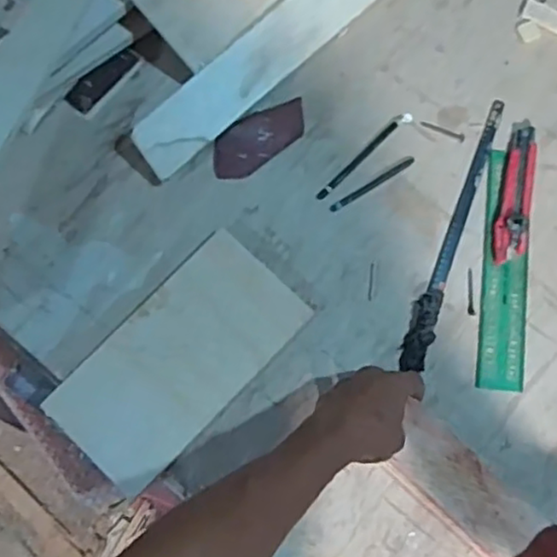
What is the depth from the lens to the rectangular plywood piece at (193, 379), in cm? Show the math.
Opposite edges: (82, 453), (269, 268)
Actual size across the line of sight ≈ 25.8 cm
Size in the image = √((269 - 82)² + (453 - 268)²) = 263 px
Focal length ≈ 680 px
Distance from the camera = focal length × actual size / size in the image = 680 × 25.8 / 263 = 66.7 cm
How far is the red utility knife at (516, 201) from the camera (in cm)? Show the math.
Opposite edges: (520, 123), (506, 261)
Actual size across the line of sight ≈ 14.4 cm
Size in the image = √((520 - 506)² + (261 - 123)²) = 139 px
Distance from the camera = focal length × actual size / size in the image = 680 × 14.4 / 139 = 70.4 cm
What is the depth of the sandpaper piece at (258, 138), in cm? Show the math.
Opposite edges: (213, 171), (302, 104)
Actual size across the line of sight ≈ 11.6 cm
Size in the image = √((302 - 213)² + (171 - 104)²) = 111 px
Distance from the camera = focal length × actual size / size in the image = 680 × 11.6 / 111 = 71.1 cm
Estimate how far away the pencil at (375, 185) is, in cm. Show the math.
Opposite edges: (330, 211), (414, 158)
Actual size across the line of sight ≈ 10.4 cm
Size in the image = √((414 - 330)² + (211 - 158)²) = 99 px
Distance from the camera = focal length × actual size / size in the image = 680 × 10.4 / 99 = 71.4 cm
